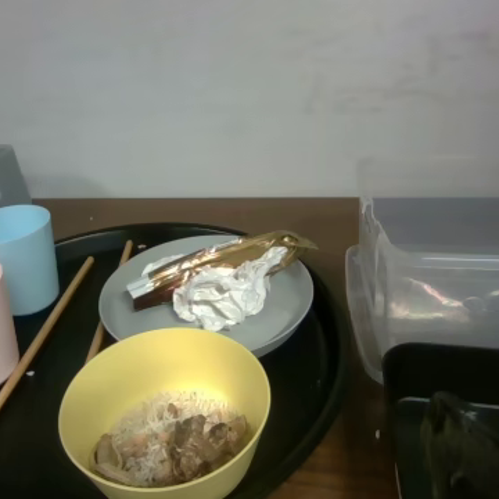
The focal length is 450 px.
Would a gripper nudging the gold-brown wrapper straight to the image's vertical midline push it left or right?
right

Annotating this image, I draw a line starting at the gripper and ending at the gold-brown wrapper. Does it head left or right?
left

